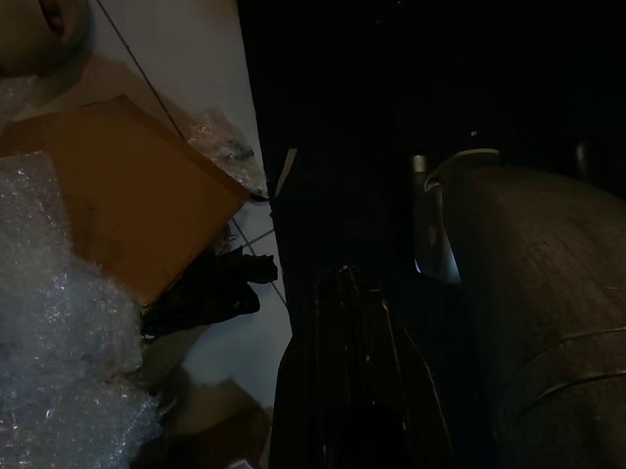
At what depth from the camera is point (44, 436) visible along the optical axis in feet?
1.102

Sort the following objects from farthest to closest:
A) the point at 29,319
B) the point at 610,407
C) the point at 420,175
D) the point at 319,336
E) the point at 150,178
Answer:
the point at 420,175, the point at 150,178, the point at 29,319, the point at 610,407, the point at 319,336

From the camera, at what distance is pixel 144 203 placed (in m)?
0.453

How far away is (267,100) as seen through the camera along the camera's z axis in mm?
595

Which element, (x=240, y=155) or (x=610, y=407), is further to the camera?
(x=240, y=155)

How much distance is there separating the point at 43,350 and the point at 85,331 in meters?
0.033

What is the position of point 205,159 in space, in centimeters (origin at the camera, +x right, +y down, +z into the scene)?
(-15.4, -11.1, 57.3)

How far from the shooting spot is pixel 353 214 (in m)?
0.640

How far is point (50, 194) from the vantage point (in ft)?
1.009

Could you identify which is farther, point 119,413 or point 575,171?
point 575,171

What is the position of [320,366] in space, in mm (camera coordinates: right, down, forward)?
(2, 24, 71)

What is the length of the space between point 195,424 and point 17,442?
55.2 cm

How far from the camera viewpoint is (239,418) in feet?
2.697

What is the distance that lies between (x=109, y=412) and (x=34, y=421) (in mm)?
57

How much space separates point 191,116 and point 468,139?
439 mm

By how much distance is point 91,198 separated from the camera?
41.3 centimetres

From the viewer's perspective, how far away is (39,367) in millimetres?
335

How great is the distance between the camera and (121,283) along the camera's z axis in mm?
371

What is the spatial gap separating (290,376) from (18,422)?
38.2 centimetres

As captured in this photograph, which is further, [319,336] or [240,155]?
[240,155]

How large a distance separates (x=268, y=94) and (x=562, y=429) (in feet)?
1.847

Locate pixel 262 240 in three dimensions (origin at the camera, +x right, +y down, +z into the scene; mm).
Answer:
(-87, 9, 697)

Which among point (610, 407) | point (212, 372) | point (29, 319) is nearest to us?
point (610, 407)
